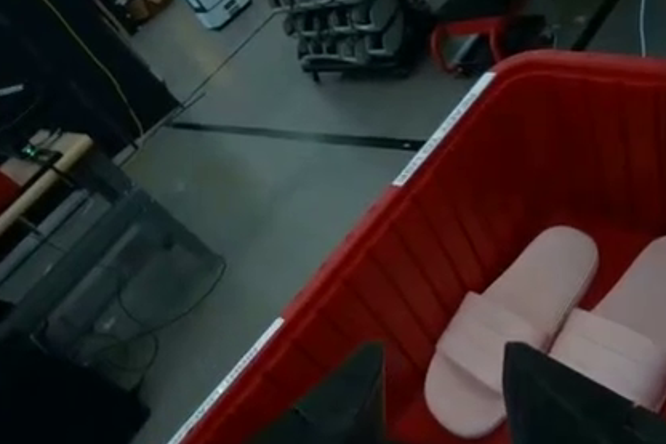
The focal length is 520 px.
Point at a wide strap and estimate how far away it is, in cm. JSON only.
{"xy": [485, 327], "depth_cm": 49.4}
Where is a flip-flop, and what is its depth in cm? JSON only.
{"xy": [517, 313], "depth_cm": 51.6}
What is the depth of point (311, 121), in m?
3.181
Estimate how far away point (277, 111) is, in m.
3.494
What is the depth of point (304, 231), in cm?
249.2
